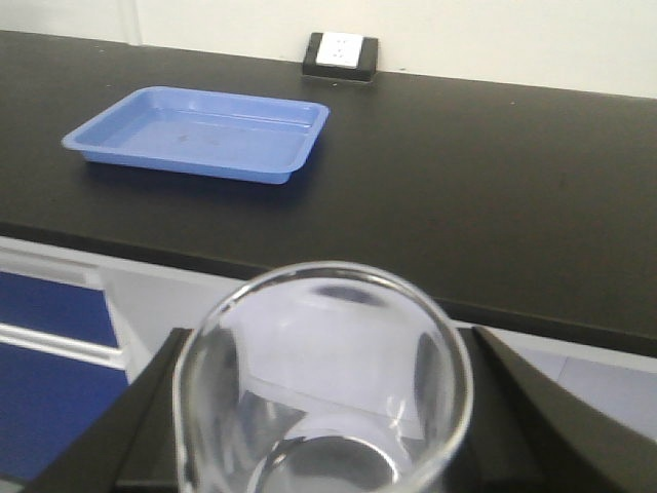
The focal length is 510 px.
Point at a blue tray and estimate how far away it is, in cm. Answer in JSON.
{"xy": [183, 130], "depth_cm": 79.2}
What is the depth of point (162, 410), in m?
0.08
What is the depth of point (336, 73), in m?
1.06
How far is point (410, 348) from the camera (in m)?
0.12
